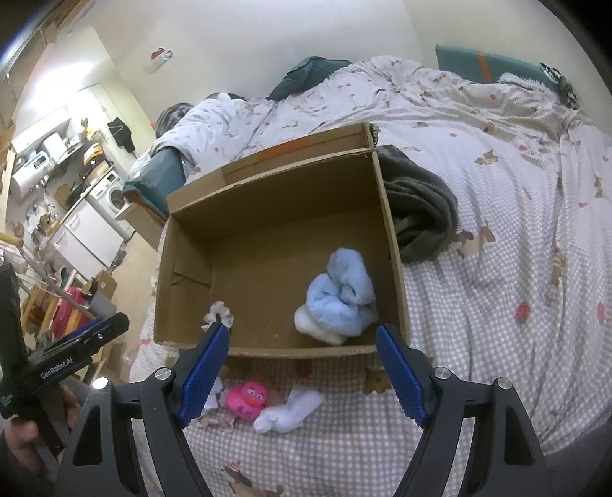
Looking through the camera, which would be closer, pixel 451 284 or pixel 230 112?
pixel 451 284

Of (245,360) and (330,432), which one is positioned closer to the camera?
(330,432)

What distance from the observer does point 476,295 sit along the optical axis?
222mm

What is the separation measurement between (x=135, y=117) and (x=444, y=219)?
13.032ft

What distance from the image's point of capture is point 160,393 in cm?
6.1

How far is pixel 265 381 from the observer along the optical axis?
0.814ft

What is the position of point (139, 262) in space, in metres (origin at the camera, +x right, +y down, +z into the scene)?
(-1.531, -0.026, 1.803)

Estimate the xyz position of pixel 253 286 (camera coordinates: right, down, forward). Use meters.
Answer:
(-0.073, 0.030, 0.330)

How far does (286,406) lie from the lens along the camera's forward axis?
205 mm

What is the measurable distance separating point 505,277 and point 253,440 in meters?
0.338

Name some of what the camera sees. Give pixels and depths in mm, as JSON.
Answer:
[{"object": "pink rubber duck", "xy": [246, 401], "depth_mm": 206}, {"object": "light-blue plush toy", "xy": [339, 298], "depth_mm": 248}, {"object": "white sock", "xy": [287, 414], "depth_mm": 194}, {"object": "open cardboard box", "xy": [393, 249], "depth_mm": 181}]

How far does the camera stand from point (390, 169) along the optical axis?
0.960 ft

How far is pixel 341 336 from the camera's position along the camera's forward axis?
240mm

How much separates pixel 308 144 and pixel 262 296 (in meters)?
0.272

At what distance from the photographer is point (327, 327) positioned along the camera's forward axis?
23.4 cm

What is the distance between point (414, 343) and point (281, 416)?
0.155 metres

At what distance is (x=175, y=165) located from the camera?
662 millimetres

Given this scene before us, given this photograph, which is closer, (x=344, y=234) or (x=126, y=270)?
(x=344, y=234)
